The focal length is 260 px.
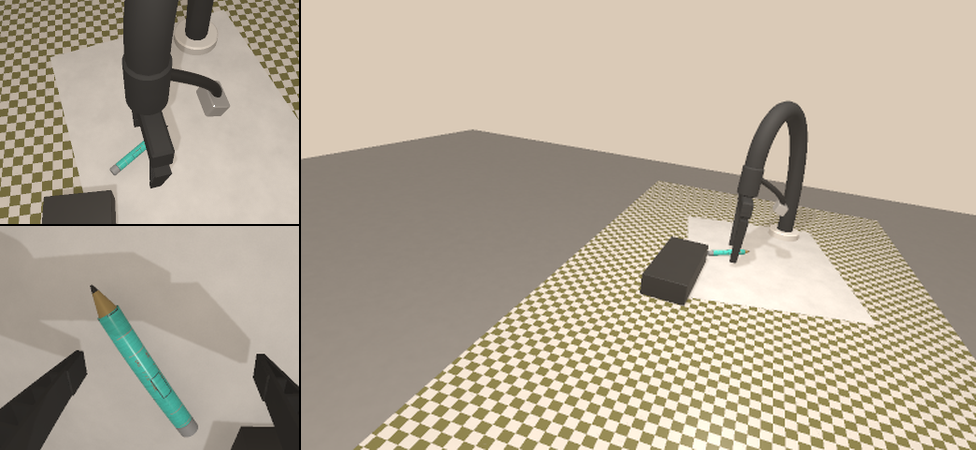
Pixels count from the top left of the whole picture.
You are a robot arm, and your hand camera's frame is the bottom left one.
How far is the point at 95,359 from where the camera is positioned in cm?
17.3

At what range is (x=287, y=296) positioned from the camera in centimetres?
13.8

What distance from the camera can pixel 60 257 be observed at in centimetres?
14.5

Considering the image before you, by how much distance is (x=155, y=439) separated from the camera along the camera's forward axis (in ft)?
0.67

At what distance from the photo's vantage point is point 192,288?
0.472ft

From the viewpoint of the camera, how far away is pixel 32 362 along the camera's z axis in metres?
0.18

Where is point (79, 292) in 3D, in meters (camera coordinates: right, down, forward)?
(-0.044, -0.027, 0.153)

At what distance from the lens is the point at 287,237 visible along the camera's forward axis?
123 mm

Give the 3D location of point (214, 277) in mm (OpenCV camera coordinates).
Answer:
(37, -34, 140)

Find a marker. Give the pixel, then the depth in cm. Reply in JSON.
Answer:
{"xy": [142, 364], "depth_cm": 15.4}

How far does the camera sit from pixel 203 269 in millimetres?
138
